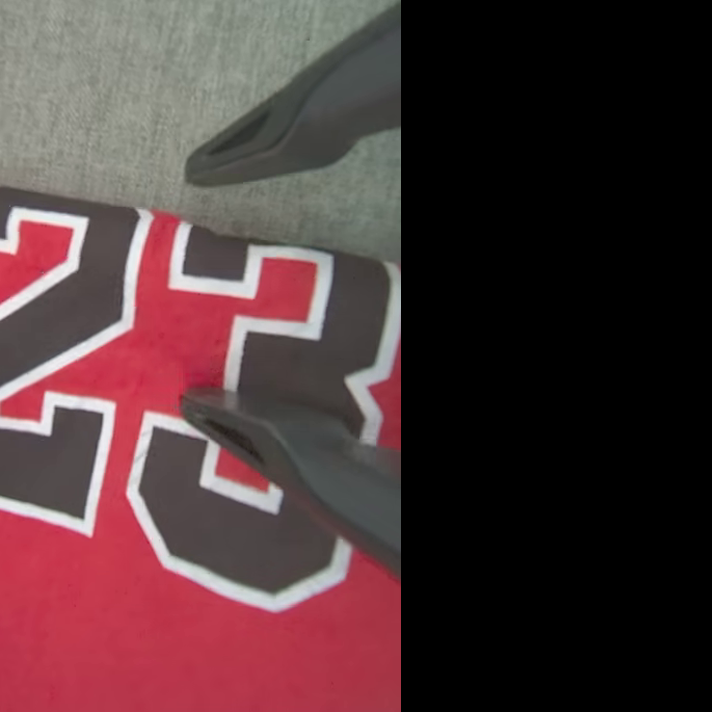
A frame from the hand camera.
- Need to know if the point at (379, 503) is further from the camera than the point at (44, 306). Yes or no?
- No
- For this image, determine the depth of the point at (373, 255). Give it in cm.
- ~11.0 centimetres
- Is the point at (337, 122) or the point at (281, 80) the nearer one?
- The point at (337, 122)
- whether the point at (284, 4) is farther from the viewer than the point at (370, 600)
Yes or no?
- No
